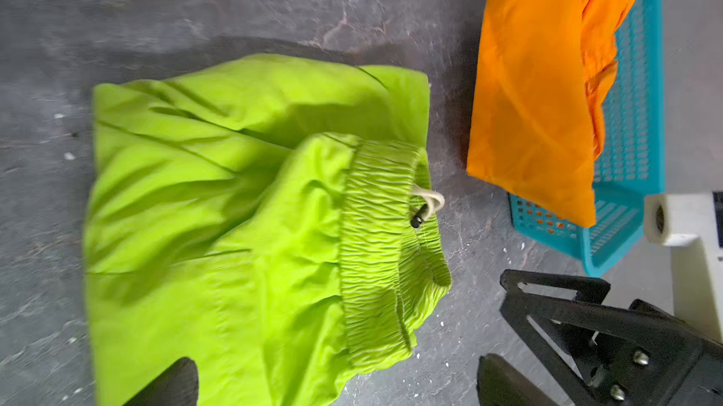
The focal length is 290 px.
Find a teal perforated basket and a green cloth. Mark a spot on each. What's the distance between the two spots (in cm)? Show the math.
Teal perforated basket: pixel (628, 176), depth ~ 46.7 cm
Green cloth: pixel (260, 263), depth ~ 18.5 cm
Gap across the image ~ 52.9 cm
Depth gap = 46.7 - 18.5 = 28.2 cm
Distance = sqrt(gap across the image**2 + depth gap**2) = sqrt(52.9**2 + 28.2**2) = 59.9 cm
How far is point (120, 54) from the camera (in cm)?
19.8
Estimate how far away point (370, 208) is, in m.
0.193
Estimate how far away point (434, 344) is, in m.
0.371
